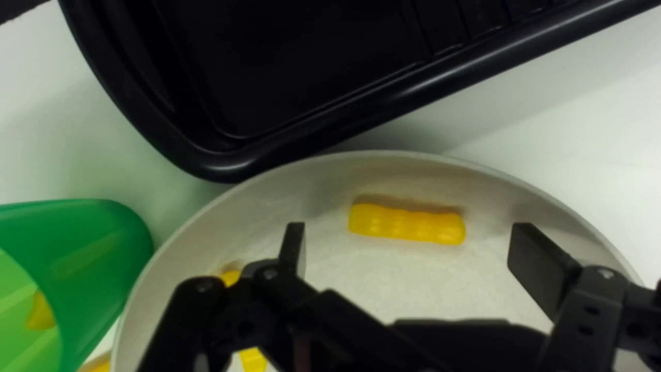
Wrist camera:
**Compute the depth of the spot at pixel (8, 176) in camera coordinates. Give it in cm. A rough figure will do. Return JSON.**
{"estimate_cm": 20}

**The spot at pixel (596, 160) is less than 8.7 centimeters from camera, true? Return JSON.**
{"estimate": false}

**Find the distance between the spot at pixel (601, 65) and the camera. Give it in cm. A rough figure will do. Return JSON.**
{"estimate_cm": 17}

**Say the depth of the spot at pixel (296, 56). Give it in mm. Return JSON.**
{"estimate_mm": 174}

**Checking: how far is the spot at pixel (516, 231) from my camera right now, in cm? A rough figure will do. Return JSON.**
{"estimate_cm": 15}

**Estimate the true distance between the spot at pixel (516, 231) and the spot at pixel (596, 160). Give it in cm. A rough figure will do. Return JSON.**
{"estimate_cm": 6}

